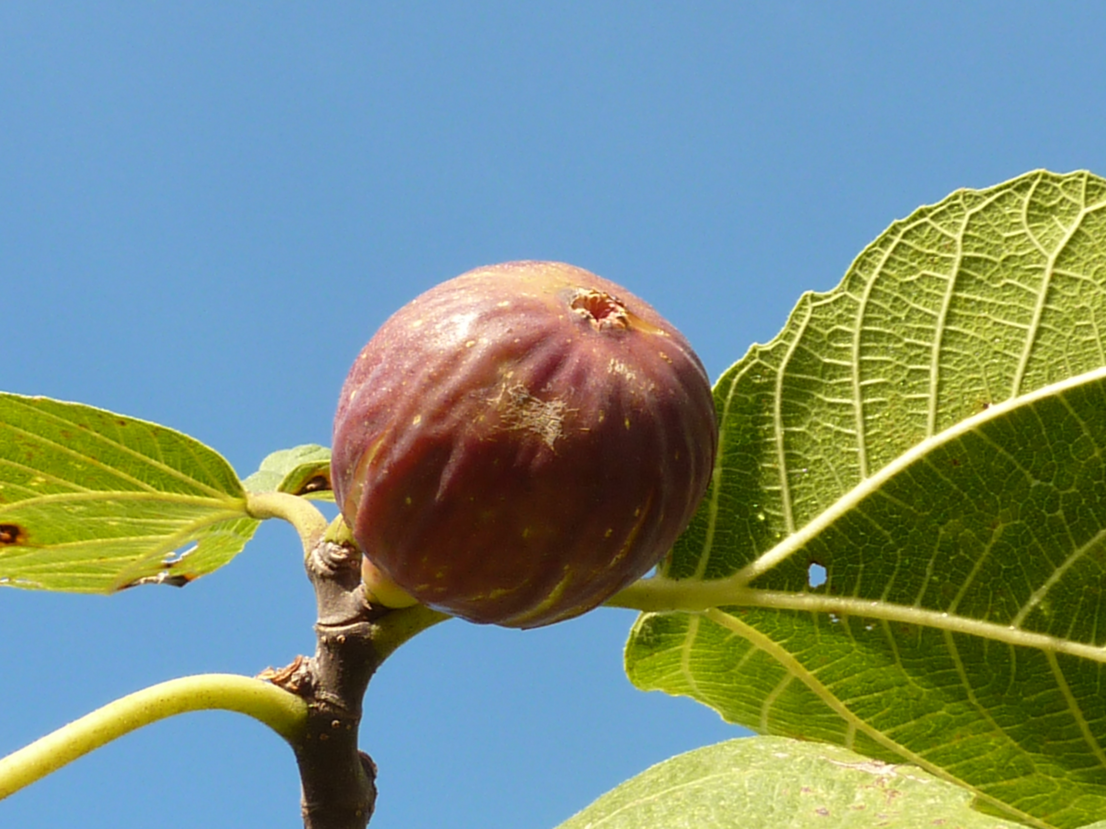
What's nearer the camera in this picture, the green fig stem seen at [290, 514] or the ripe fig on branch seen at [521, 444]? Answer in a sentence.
The nearer one is the ripe fig on branch.
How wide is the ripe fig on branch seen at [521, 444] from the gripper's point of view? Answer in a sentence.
That'd be about 4.6 cm.
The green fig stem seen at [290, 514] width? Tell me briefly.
Best guess: 0.4 cm.
